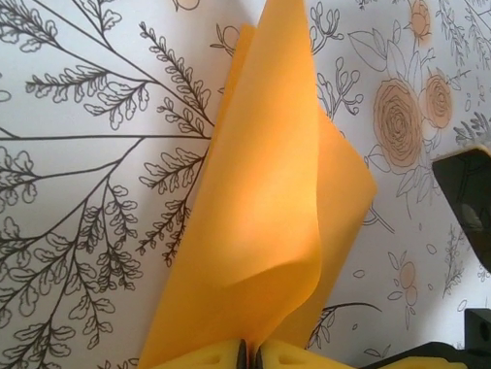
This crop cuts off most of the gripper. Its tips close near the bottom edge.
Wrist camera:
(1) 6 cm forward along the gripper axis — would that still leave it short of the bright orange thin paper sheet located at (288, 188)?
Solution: No
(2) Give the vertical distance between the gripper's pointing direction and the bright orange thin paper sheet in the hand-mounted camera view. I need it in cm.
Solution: Nudge it 3 cm up.
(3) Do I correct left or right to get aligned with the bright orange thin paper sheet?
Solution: right
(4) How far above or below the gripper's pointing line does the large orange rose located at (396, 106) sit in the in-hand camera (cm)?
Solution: Just 4 cm up.
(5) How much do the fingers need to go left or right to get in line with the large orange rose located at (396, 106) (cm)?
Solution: It comes to 6 cm to the right.
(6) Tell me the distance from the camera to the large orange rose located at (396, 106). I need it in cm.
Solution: Close to 16 cm.
